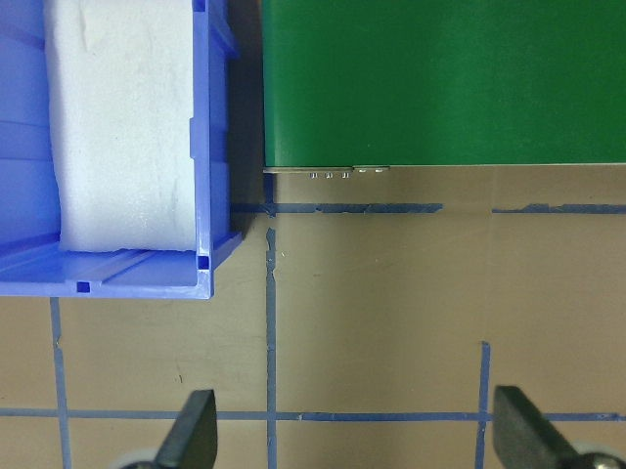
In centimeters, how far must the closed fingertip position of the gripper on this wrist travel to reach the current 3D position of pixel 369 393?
37.6

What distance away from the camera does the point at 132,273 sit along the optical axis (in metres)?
0.39

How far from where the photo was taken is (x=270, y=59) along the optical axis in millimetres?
396

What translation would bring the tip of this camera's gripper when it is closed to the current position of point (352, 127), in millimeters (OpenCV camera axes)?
(20, -154, 241)

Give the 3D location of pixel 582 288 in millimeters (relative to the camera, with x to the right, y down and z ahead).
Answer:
(292, 58, 496)

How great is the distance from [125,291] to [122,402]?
231 millimetres

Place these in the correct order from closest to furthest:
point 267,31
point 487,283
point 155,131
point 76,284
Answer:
point 76,284 → point 267,31 → point 155,131 → point 487,283

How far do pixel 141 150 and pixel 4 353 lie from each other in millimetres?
289

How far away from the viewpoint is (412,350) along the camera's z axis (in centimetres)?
50.6

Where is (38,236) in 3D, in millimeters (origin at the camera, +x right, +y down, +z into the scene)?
(-266, 1, 436)

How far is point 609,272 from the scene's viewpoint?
493 millimetres

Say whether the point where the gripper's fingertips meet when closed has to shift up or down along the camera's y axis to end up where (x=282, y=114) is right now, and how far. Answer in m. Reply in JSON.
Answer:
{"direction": "up", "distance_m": 0.165}

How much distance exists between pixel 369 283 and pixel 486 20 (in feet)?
0.90

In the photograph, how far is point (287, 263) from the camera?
0.49 meters

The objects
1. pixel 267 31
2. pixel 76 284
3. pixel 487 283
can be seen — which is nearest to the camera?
pixel 76 284

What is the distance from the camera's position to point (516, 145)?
0.40 metres

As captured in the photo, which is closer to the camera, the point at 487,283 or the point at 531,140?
the point at 531,140

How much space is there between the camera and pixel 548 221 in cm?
48.6

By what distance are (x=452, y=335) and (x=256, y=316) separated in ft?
0.71

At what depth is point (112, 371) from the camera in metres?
0.51

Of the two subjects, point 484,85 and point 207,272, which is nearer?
point 207,272

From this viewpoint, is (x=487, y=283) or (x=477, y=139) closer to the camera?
(x=477, y=139)

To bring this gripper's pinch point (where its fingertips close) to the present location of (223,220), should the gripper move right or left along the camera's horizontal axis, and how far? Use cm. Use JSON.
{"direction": "left", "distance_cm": 10.3}

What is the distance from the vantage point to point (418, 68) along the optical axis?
395 mm

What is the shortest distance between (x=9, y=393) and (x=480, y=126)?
0.58 m

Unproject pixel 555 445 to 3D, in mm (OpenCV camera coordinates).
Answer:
(58, 51, 110)

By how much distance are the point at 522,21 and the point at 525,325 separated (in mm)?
311
